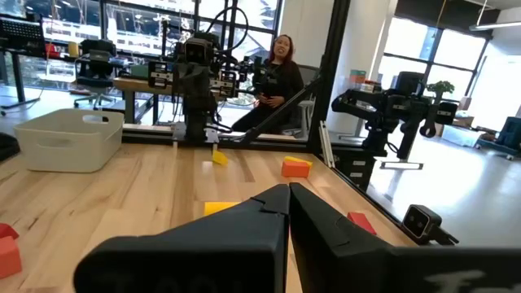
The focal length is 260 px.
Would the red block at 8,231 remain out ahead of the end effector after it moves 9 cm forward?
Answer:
Yes
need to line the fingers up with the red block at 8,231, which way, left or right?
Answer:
Left
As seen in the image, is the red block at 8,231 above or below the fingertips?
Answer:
Below
